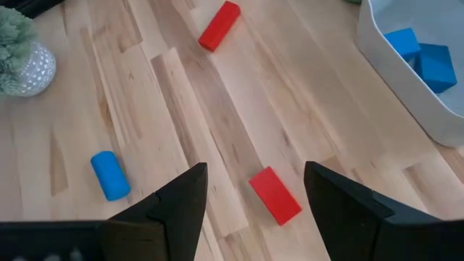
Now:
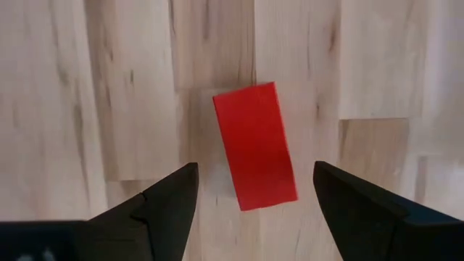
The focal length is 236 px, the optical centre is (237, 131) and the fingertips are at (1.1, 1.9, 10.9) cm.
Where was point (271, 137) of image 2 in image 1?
[278, 187]
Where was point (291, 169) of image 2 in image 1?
[290, 196]
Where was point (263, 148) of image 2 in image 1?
[276, 192]
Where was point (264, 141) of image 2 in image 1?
[275, 190]
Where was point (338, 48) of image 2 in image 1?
[290, 142]
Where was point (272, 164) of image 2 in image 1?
[282, 197]
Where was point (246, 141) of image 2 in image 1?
[268, 192]
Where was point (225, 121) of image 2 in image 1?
[257, 188]
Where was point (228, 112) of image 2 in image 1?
[257, 183]
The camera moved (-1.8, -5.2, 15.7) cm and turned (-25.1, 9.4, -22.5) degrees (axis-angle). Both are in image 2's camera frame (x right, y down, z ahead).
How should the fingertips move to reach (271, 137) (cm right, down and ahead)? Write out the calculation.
In image 1: (278, 187)
Lens distortion: small
Corrected for the turn = (278, 187) rotated by (25.1, -9.4, 22.5) degrees = (235, 88)
Shift in y = 88 - 137 = -49 px
Pixels from centre = 88 - 131 = -43 px
Depth = (focal length * move down - pixels from centre * move ahead) / shift = (236 * (-5.2) - (-43) * 15.7) / (-49) = (-1227.2 - (-675.1)) / (-49) = -552.1 / (-49) = 11.3 cm
Right of the camera = (x - centre x) * depth / focal length = (271 - 237) * 11.3 / 236 = 1.6 cm
Down from the camera = (y - centre y) * depth / focal length = (137 - 131) * 11.3 / 236 = 0.3 cm
From the fingertips = (right, down, depth) - fingertips = (1.6, 0.3, 11.3) - (1.1, 1.9, 10.9) = (0.5, -1.6, 0.4) cm
Between the fingers? maybe
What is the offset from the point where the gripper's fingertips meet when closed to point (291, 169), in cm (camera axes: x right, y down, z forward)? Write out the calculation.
In image 1: (290, 196)
Lens distortion: small
Corrected for the turn = (290, 196) rotated by (25.1, -9.4, 22.5) degrees = (242, 100)
Shift in y = 100 - 169 = -69 px
Pixels from centre = 100 - 131 = -31 px
Depth = (focal length * move down - pixels from centre * move ahead) / shift = (236 * (-5.2) - (-31) * 15.7) / (-69) = (-1227.2 - (-486.7)) / (-69) = -740.5 / (-69) = 10.7 cm
Right of the camera = (x - centre x) * depth / focal length = (291 - 237) * 10.7 / 236 = 2.4 cm
Down from the camera = (y - centre y) * depth / focal length = (169 - 131) * 10.7 / 236 = 1.7 cm
From the fingertips = (right, down, depth) - fingertips = (2.4, 1.7, 10.7) - (1.1, 1.9, 10.9) = (1.3, -0.2, -0.2) cm
Between the fingers? yes
